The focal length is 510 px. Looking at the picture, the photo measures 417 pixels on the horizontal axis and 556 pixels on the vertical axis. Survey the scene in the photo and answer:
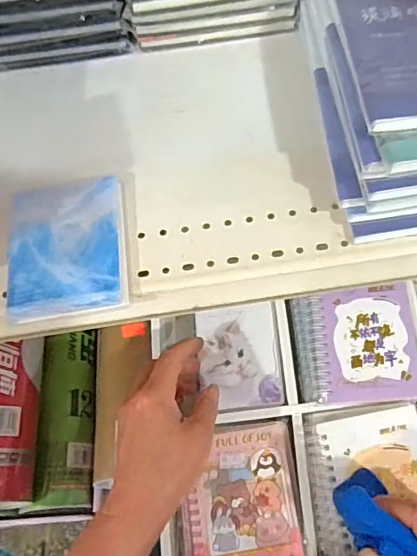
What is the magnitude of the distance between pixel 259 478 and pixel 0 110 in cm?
36.5

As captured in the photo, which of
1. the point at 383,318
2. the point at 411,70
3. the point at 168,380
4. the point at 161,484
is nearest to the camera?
the point at 411,70

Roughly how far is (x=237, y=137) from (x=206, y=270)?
0.370 ft

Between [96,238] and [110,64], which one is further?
[110,64]

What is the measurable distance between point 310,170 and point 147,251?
12.8 cm

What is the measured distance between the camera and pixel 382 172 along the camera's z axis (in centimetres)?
28.0

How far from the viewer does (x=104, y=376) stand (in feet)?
1.65

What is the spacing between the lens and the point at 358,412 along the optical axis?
0.41 meters

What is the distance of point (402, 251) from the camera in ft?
1.08

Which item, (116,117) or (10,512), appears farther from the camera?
(10,512)

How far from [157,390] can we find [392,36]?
282 millimetres

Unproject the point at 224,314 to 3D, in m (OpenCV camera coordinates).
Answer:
(0.016, 0.035, 0.482)

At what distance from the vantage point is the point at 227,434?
0.43 m

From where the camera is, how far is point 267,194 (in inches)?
14.15

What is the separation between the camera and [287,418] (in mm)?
436

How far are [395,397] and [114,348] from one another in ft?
0.88

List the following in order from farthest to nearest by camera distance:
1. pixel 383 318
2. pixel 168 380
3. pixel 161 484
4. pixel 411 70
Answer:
1. pixel 383 318
2. pixel 168 380
3. pixel 161 484
4. pixel 411 70

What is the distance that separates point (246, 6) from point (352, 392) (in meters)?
0.32

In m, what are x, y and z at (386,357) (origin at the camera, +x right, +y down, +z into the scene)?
(0.154, 0.069, 0.420)

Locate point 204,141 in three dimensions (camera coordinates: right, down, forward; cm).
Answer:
(-0.1, -10.0, 39.0)

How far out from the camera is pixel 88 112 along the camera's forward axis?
0.42 meters

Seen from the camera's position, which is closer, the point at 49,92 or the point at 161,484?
the point at 161,484

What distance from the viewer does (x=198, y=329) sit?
484 millimetres
